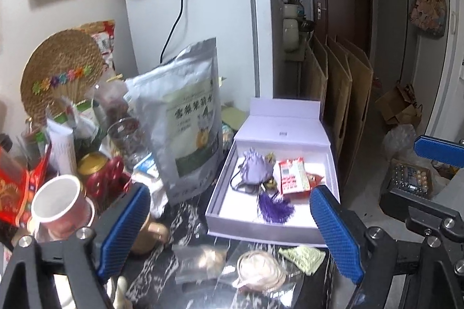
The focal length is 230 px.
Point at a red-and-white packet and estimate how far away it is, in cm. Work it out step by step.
Location: (292, 175)
Opposite edges: (280, 178), (307, 173)
Size in pixels = √((307 − 280)² + (178 − 173)²) = 27 px
True size ≈ 5.5 cm
Distance = focal length × true size / size in pixels = 230 × 5.5 / 27 = 46.9 cm
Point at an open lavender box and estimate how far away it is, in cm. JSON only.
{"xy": [298, 128], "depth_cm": 58.2}
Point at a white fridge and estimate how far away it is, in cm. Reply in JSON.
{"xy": [229, 28], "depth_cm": 62.6}
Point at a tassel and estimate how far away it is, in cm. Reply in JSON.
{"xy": [275, 208], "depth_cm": 39.2}
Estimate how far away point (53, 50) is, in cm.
38.0
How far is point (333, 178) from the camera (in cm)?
40.1
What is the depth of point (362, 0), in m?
2.557
